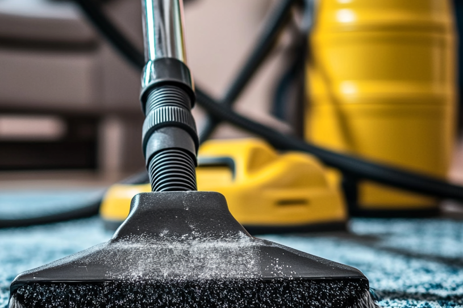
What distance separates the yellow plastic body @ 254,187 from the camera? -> 1.182 meters
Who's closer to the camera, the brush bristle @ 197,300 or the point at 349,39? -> the brush bristle @ 197,300
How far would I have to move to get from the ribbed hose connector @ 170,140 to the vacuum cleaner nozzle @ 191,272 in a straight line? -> 0.135 meters
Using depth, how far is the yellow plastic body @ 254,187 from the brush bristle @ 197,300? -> 0.526 meters
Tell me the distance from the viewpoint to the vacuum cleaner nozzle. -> 0.661 meters
